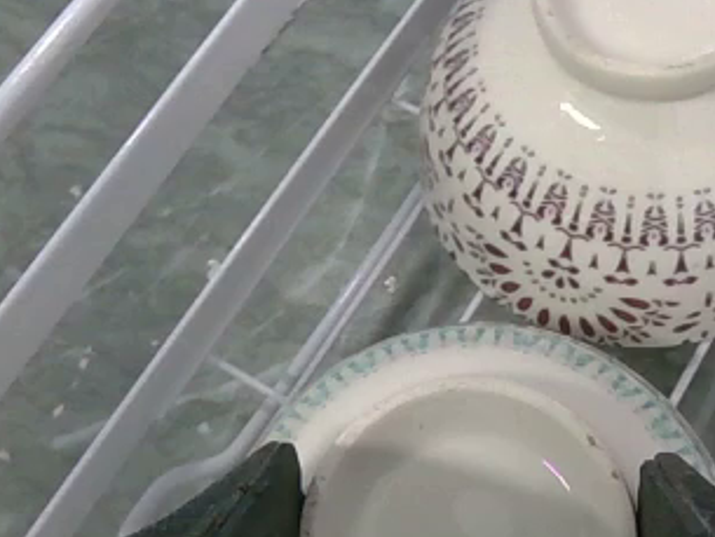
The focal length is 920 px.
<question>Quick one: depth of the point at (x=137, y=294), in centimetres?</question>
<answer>30.2 centimeters</answer>
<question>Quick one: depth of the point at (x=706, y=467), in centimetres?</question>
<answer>15.9 centimeters</answer>
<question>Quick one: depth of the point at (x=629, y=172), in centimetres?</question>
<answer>18.5 centimeters</answer>
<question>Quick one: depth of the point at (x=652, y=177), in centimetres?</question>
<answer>18.4 centimeters</answer>
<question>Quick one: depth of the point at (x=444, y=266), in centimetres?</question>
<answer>28.3 centimeters</answer>
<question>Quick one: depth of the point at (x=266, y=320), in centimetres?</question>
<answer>28.9 centimeters</answer>
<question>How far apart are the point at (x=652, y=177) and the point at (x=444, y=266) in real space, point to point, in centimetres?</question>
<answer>10.6 centimeters</answer>
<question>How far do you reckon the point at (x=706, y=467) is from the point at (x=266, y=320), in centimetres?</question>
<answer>15.9 centimeters</answer>
